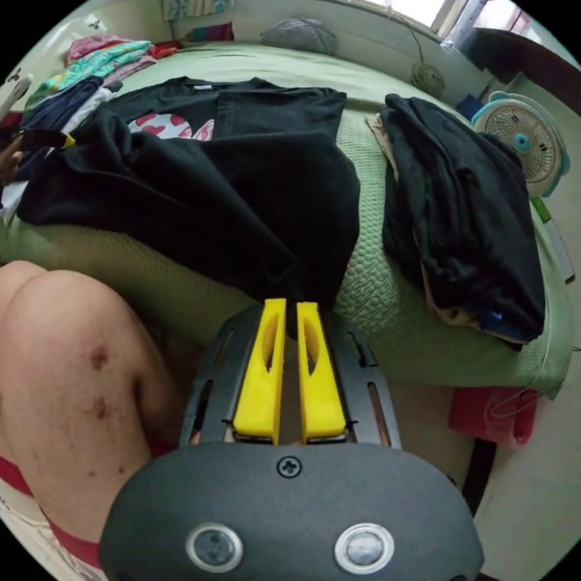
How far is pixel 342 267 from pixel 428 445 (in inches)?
32.97

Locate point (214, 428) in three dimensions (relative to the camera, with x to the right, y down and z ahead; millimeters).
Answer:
(-25, 44, 55)

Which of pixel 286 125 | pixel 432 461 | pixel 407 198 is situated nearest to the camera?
pixel 407 198

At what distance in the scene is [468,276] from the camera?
0.104 metres

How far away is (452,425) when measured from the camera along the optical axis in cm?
54.2

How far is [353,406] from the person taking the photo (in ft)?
0.200

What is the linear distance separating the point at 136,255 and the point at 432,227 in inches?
9.79

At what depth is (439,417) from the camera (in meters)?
0.569

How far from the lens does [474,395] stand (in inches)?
19.39

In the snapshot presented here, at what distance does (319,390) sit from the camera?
0.222 feet

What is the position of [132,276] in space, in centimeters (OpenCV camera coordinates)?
(-15.1, -1.7, 16.6)

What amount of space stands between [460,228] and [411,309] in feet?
0.274

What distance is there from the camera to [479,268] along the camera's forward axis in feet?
0.345

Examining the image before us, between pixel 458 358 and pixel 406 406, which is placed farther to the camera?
pixel 406 406

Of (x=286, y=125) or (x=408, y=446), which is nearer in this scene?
(x=286, y=125)

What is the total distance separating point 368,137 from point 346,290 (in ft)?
0.805

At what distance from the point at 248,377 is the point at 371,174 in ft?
0.820

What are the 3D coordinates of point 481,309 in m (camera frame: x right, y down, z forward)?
(0.138, 0.010, 0.111)

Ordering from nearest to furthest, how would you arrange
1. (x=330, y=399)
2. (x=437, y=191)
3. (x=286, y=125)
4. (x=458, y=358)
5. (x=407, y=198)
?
(x=330, y=399), (x=437, y=191), (x=407, y=198), (x=458, y=358), (x=286, y=125)

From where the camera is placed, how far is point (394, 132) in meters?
0.196

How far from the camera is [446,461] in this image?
50.4 cm

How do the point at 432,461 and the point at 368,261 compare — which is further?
the point at 432,461
